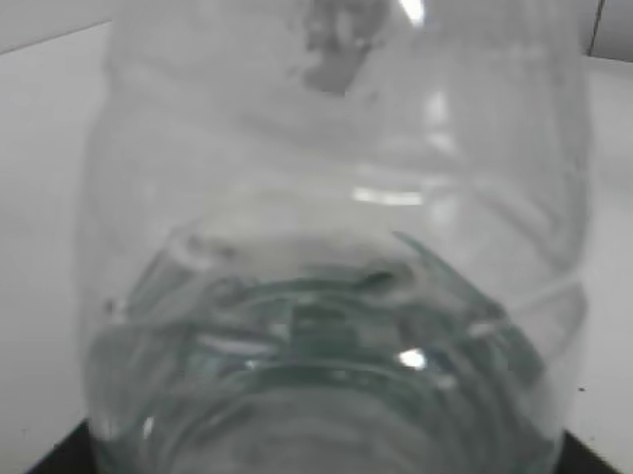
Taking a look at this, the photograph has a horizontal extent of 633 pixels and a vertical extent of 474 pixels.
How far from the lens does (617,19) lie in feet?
2.006

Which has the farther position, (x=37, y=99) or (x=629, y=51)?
(x=629, y=51)

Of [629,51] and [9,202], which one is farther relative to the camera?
[629,51]

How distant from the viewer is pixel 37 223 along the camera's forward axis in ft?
0.946

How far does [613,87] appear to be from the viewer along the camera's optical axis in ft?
1.688

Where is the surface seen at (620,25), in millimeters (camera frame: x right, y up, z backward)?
(255, 178, -612)

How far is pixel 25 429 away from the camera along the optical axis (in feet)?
0.618

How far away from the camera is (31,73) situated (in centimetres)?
46.4

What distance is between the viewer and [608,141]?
1.360 ft

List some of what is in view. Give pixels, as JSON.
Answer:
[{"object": "bottle", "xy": [336, 326]}]

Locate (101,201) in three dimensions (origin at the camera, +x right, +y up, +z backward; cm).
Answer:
(-9.2, 1.5, -30.5)

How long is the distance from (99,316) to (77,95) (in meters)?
0.241

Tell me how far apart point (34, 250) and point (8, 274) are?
18 mm

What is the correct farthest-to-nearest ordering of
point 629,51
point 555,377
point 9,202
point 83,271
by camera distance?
point 629,51 → point 9,202 → point 83,271 → point 555,377

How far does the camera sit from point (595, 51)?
0.629 meters

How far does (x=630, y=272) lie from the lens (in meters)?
0.286

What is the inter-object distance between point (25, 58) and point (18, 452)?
376 mm

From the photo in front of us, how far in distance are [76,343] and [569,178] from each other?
0.250m
